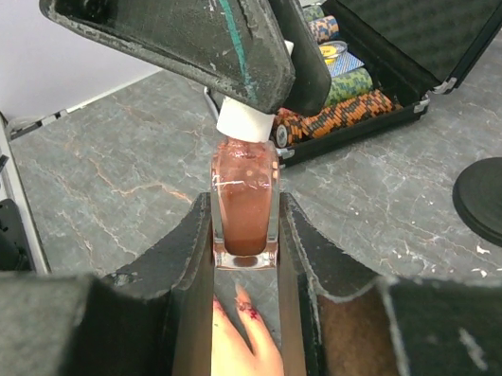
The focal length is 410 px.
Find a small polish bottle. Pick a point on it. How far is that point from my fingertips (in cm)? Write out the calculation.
Where the fingertips would meet: at (248, 201), depth ≈ 15.0 cm
Small polish bottle: at (244, 167), depth ≈ 11.9 cm
Ahead = object depth - fingertip depth = 11.9 - 15.0 = -3.1 cm
Right of the fingertips ≈ -0.1 cm
Down from the fingertips ≈ -1.3 cm
Distance = √(ahead² + right² + down²) = √((-3.1)² + (-0.1)² + (-1.3)²) = 3.4 cm
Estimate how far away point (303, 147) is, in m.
0.457
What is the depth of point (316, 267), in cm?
8.4
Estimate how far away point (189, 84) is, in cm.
62.6
